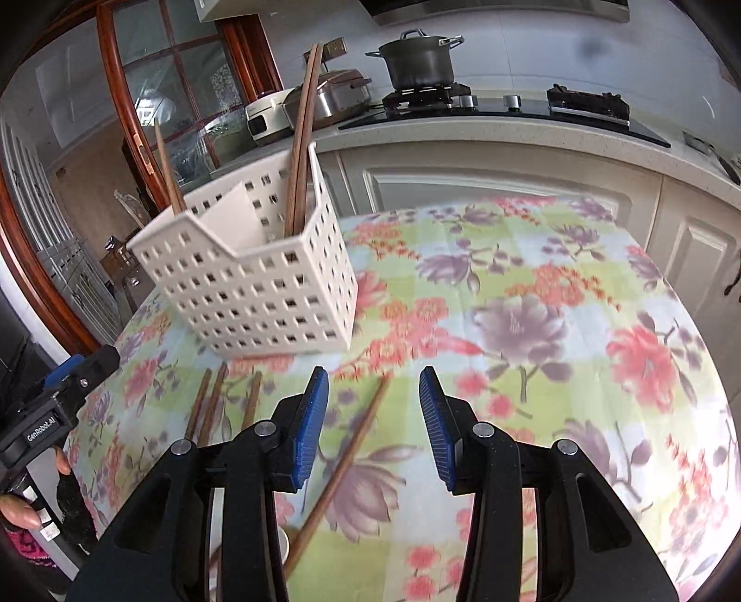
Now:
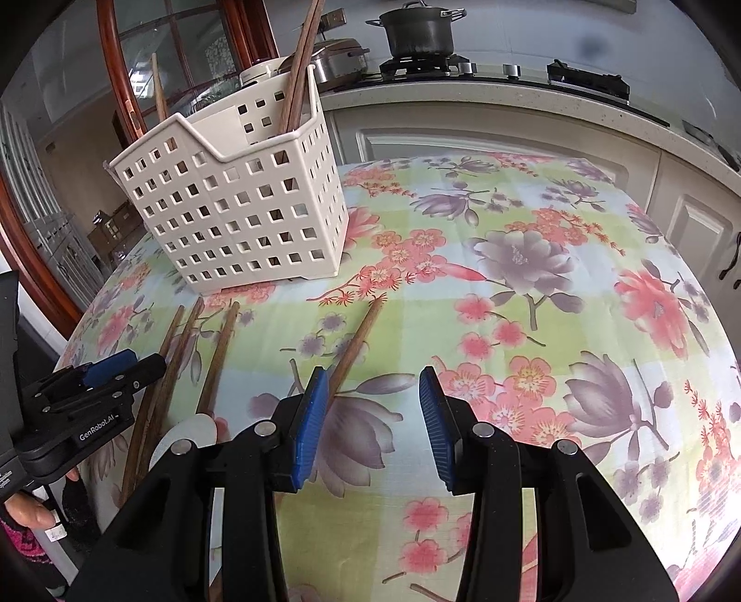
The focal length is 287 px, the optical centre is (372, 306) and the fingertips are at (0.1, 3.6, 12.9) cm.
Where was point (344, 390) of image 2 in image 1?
[357, 459]
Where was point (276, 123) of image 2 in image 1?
[283, 203]
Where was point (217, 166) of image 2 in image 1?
[232, 261]
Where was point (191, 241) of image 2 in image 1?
[212, 318]
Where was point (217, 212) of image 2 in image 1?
[235, 298]
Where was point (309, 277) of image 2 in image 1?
[324, 350]
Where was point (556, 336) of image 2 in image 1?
[543, 406]
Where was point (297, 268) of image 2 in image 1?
[312, 344]
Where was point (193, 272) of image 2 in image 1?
[216, 342]
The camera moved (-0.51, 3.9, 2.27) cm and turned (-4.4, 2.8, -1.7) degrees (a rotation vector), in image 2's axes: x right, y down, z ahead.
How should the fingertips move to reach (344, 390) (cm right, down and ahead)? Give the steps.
In image 1: (357, 459)
Lens distortion: too large to triangulate
Depth by eye ≈ 14.5 cm
Right of the camera ≈ -1.5 cm
Down from the camera ≈ 4.4 cm
Offset = (right, down, depth) − fingertips = (-1.5, 4.4, 14.5) − (0.1, 3.6, 12.9) = (-1.6, 0.8, 1.6) cm
Between the fingers? maybe
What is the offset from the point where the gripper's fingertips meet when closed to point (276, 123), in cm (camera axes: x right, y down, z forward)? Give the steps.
In image 1: (283, 203)
Lens distortion: too large to triangulate
Depth by eye ≈ 18.3 cm
Right of the camera ≈ -7.6 cm
Down from the camera ≈ -14.4 cm
Offset = (right, down, depth) − fingertips = (-7.6, -14.4, 18.3) − (0.1, 3.6, 12.9) = (-7.7, -18.0, 5.4) cm
Between the fingers? no
